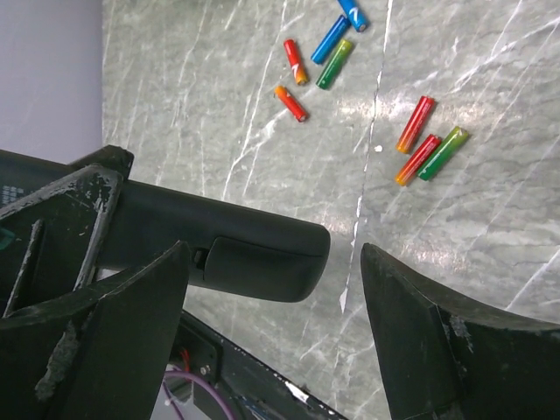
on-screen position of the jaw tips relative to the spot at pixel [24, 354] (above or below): Above.
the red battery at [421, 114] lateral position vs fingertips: Right by 10.3 centimeters.
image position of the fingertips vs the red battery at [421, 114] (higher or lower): Lower.
